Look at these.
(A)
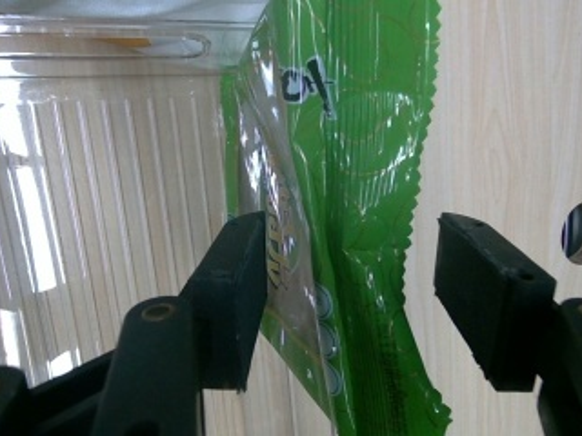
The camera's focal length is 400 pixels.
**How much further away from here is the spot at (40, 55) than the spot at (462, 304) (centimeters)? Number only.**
10.1

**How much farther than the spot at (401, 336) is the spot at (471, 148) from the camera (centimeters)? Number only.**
16.9

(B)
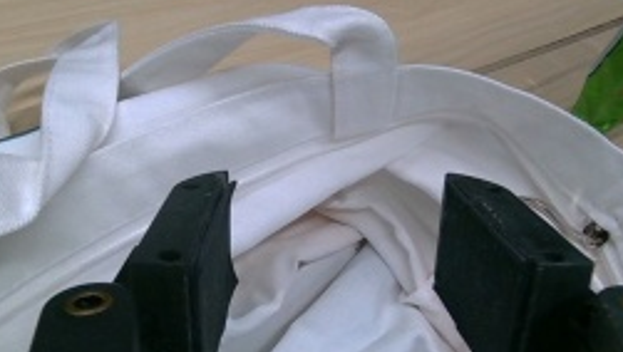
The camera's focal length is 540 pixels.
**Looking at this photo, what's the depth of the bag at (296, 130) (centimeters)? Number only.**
20.5

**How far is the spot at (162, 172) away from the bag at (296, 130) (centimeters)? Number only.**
5.3

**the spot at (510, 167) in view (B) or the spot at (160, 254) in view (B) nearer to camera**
spot at (160, 254) in view (B)

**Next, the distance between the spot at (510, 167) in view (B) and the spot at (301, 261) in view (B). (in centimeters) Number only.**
9.4

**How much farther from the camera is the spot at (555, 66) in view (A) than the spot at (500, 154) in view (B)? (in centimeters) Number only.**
3.4

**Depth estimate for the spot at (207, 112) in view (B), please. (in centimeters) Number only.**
19.1

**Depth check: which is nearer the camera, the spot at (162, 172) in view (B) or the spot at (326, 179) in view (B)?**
spot at (162, 172) in view (B)

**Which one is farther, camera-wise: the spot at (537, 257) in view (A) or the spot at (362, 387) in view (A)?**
spot at (537, 257) in view (A)

